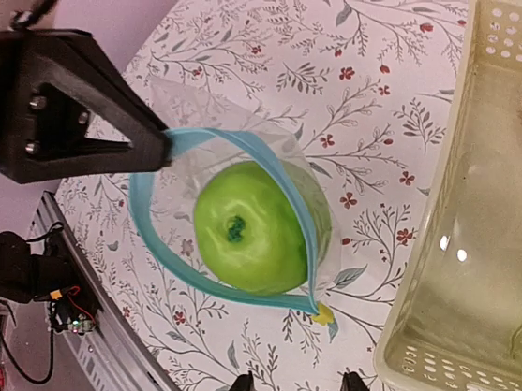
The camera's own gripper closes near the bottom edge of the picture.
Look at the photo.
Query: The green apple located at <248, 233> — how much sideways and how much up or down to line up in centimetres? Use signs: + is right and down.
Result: (-2.0, -2.3)
